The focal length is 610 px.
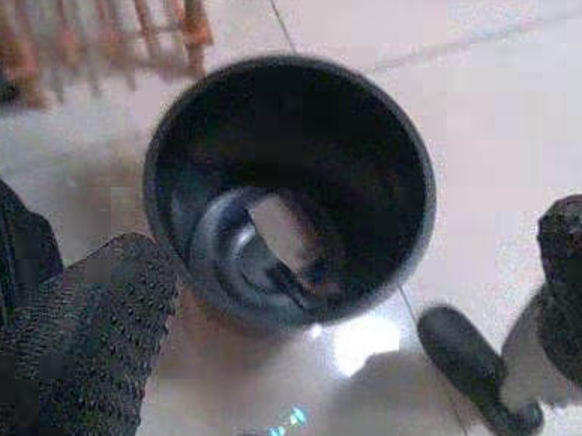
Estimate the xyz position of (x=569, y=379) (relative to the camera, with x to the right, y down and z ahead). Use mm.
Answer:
(206, 120, 442)

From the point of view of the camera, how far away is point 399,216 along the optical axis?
57.1 cm

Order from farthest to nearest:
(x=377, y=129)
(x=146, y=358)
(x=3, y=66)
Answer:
(x=3, y=66), (x=377, y=129), (x=146, y=358)

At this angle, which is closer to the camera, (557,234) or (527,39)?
(557,234)

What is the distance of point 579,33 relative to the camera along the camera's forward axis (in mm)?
857

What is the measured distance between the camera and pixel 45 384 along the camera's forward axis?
0.064 meters

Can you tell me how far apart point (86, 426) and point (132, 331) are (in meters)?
0.017

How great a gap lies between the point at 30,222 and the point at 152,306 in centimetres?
55.3

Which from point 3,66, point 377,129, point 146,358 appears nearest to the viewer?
point 146,358

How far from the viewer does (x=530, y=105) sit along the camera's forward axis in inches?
32.21

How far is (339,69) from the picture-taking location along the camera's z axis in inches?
22.45

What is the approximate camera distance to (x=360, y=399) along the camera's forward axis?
69.0 centimetres

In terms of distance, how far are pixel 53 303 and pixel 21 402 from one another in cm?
1.6

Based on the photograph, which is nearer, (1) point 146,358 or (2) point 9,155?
(1) point 146,358

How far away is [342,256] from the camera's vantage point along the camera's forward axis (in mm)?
716

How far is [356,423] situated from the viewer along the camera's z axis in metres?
0.683

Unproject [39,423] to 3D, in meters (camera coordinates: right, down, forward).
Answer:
(-0.025, 0.021, 0.062)

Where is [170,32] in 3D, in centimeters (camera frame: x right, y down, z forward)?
(-15.4, -23.8, 78.1)

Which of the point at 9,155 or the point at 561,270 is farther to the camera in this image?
the point at 9,155

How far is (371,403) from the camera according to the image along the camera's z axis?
2.262ft

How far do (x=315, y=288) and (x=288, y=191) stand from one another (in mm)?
125

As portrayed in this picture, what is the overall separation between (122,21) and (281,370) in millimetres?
472

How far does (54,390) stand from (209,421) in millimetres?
640
